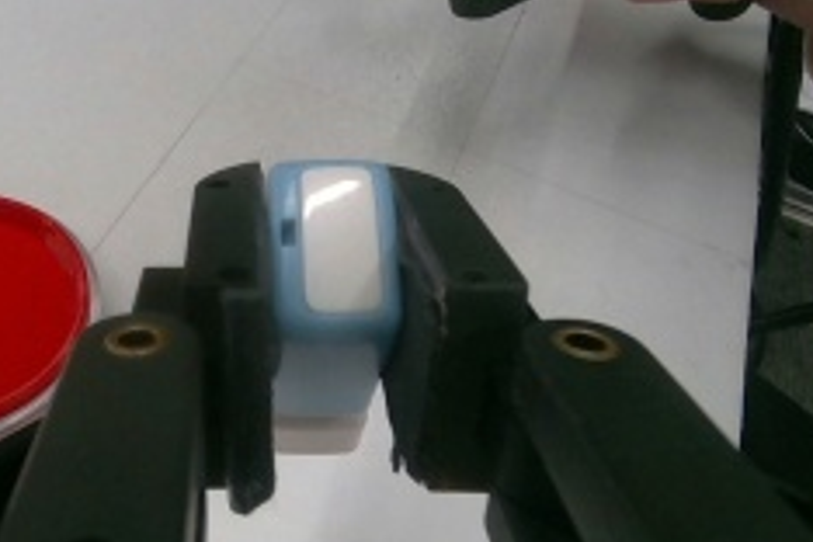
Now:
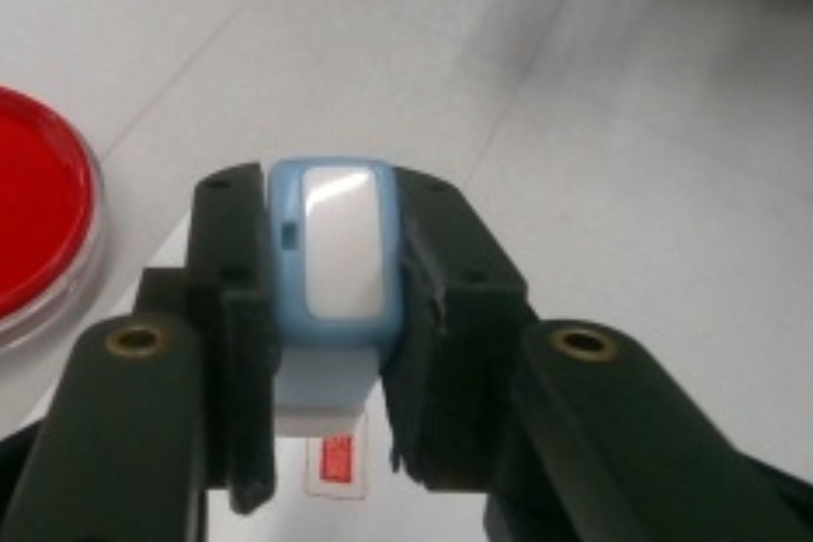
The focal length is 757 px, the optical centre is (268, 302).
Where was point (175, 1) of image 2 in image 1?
[147, 102]
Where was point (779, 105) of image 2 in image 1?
[682, 165]
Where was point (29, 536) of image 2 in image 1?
on the gripper
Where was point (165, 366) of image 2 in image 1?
on the gripper
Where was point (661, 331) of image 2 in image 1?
hidden
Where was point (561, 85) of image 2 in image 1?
[492, 158]
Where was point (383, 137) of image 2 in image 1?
hidden
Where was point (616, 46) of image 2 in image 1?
[539, 120]
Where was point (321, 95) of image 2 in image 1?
hidden
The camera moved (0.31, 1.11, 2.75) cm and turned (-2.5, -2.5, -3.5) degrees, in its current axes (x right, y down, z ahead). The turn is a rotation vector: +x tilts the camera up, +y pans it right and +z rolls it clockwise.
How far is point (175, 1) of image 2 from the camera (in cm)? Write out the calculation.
In image 1: (147, 102)
Lens distortion: small
Corrected for the turn = (147, 102) rotated by (2.5, 2.5, 3.5) degrees = (193, 61)
Parallax in y = 61 - 1 = 60 px
Pixels from centre = 61 - 302 = -241 px
Depth = (focal length * move down - pixels from centre * move ahead) / parallax = (757 * 1.11 - (-241) * 2.75) / 60 = (840.27 - (-662.75)) / 60 = 1503.02 / 60 = 25.1 cm
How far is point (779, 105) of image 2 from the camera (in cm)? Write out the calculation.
In image 1: (682, 165)
Lens distortion: small
Corrected for the turn = (682, 165) rotated by (2.5, 2.5, 3.5) degrees = (739, 154)
Parallax in y = 154 - 105 = 49 px
Pixels from centre = 154 - 302 = -148 px
Depth = (focal length * move down - pixels from centre * move ahead) / parallax = (757 * 1.11 - (-148) * 2.75) / 49 = (840.27 - (-407)) / 49 = 1247.27 / 49 = 25.5 cm
